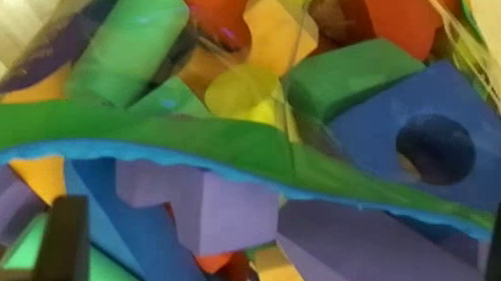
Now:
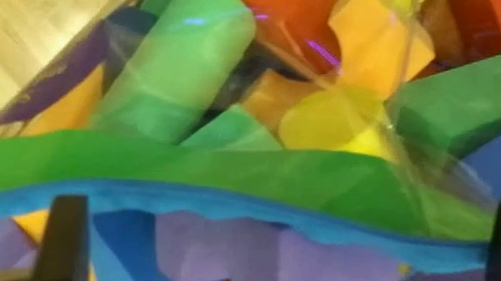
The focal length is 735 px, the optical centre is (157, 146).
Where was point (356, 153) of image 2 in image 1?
[255, 121]
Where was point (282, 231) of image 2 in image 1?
[205, 172]
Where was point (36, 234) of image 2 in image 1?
[20, 170]
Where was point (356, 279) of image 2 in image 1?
[250, 203]
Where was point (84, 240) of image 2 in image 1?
on the gripper
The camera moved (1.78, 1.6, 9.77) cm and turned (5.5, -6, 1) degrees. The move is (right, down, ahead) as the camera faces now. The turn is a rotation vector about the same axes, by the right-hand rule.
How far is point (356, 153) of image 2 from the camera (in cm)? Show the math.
Same point in image 1: (255, 121)
Lens distortion: small
Without the rotation = (255, 121) rotated by (-5.5, 6, -1) degrees = (335, 189)
Shift in y = 189 − 153 = 36 px
Pixels from centre = 189 − 146 = 43 px
Depth = (focal length × move down − pixels from centre × move ahead) / shift = (735 × 1.6 − 43 × 9.77) / 36 = (1176 − 420.11) / 36 = 755.89 / 36 = 21.0 cm
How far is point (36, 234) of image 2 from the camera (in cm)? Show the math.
Same point in image 1: (20, 170)
Lens distortion: small
Without the rotation = (20, 170) rotated by (-5.5, 6, -1) degrees = (99, 242)
Shift in x = 99 − 36 = 63 px
Pixels from centre = 99 − 157 = -58 px
Depth = (focal length × move right − pixels from centre × move ahead) / shift = (735 × 1.78 − (-58) × 9.77) / 63 = (1308.3 − (-566.66)) / 63 = 1874.96 / 63 = 29.8 cm
